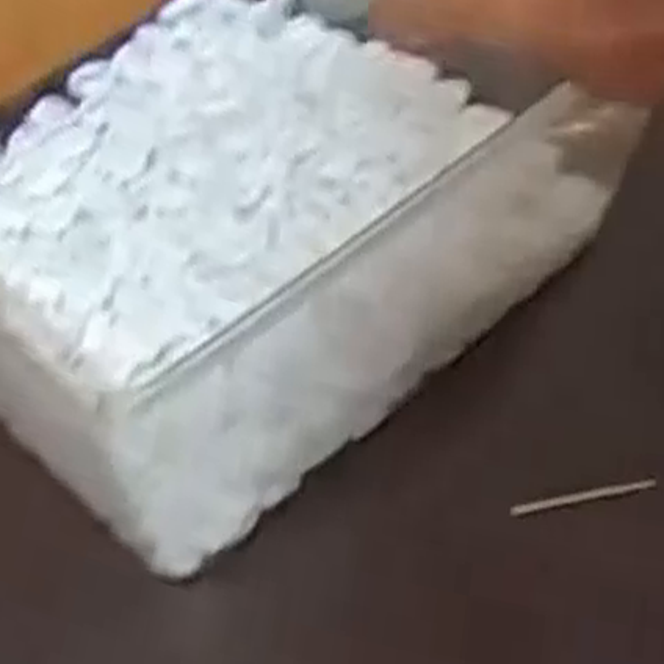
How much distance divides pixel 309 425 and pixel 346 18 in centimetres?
24.4

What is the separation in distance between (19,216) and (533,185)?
0.229 m

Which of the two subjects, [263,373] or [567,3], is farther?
[263,373]

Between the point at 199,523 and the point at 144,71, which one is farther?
the point at 144,71

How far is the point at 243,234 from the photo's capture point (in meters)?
0.504

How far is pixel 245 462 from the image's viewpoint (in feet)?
1.495

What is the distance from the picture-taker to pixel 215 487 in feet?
1.480

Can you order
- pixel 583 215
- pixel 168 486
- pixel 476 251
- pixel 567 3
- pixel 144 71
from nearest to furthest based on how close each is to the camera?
pixel 567 3, pixel 168 486, pixel 476 251, pixel 583 215, pixel 144 71

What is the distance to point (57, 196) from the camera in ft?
1.883

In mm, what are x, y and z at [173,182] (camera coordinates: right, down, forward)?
(-67, -63, 530)

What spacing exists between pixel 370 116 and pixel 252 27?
0.434 ft

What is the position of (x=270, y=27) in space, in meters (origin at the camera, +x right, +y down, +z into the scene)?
(-0.031, -0.155, 0.643)

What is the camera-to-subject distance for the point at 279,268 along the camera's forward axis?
49.3cm

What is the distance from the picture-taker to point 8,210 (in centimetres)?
56.9

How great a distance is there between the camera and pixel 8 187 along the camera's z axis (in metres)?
0.580

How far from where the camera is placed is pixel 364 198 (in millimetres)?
511

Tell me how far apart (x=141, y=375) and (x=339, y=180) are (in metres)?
0.113

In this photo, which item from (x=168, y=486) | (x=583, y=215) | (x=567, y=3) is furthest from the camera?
(x=583, y=215)

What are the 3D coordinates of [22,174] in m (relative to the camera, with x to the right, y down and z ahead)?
(-0.144, -0.073, 0.586)

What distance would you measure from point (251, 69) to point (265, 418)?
0.706 feet

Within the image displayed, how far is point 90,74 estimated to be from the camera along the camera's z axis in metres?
0.626

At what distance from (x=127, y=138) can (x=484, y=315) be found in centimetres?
18.9

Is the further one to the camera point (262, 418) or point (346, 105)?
point (346, 105)
